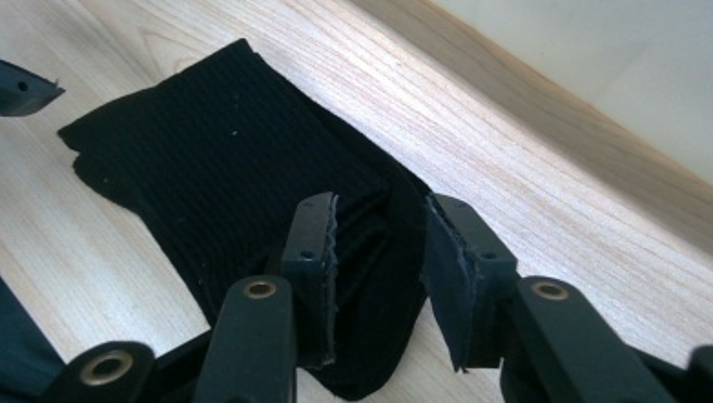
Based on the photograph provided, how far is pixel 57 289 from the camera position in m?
0.170

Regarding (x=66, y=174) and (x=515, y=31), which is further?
(x=66, y=174)

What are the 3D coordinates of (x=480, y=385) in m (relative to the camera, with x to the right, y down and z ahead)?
(0.044, 0.065, 0.141)

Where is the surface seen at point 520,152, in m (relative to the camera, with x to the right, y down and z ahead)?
(0.066, -0.020, 0.161)

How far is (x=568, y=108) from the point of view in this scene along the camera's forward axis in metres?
0.163

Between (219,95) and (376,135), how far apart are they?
0.225ft

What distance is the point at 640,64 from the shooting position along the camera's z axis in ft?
0.407

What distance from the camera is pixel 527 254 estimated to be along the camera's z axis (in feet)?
0.494

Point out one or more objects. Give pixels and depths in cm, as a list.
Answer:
- cloth [214, 146]: 15.9 cm

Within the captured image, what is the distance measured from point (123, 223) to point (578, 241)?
0.620 feet

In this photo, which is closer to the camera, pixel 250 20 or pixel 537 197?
pixel 537 197

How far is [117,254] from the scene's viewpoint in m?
0.170

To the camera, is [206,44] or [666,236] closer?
[666,236]

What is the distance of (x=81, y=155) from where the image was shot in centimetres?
16.7

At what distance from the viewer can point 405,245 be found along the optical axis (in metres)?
0.130

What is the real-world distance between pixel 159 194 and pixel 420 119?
0.111 meters

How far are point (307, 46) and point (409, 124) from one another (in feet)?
0.206

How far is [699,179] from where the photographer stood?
150 mm
